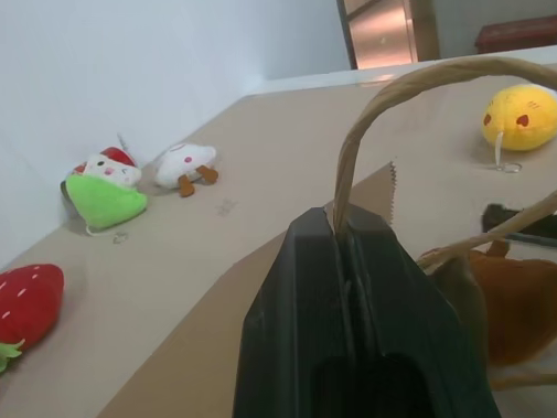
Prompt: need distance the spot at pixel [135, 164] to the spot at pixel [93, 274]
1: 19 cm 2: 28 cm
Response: 1

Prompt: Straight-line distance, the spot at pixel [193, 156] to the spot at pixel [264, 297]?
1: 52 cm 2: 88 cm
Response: 1

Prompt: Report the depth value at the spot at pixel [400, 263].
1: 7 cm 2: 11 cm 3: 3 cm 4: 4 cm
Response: 1

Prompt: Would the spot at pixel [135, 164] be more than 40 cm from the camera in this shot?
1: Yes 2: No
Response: 1

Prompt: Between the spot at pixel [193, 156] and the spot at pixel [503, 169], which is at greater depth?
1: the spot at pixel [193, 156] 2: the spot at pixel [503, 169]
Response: 1

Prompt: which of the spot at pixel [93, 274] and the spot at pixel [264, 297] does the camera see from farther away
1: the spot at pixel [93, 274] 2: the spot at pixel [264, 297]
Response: 1

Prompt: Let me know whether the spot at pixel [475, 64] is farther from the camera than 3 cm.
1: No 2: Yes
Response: 2

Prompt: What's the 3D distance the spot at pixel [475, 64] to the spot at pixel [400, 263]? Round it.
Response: 4 cm

